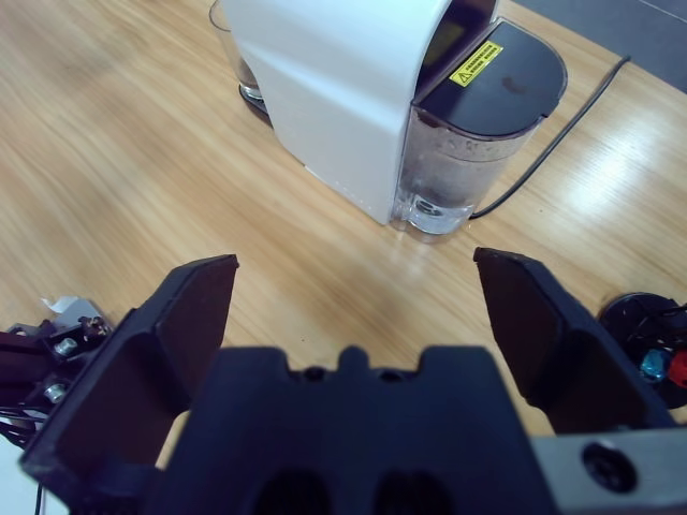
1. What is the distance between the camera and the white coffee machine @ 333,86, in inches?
9.3 in
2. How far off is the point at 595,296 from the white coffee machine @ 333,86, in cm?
32.7 cm
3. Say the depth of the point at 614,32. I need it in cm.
149.6 cm
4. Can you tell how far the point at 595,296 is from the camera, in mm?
330 mm
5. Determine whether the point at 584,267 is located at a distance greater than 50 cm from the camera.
No
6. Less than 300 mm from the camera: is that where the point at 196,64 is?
No
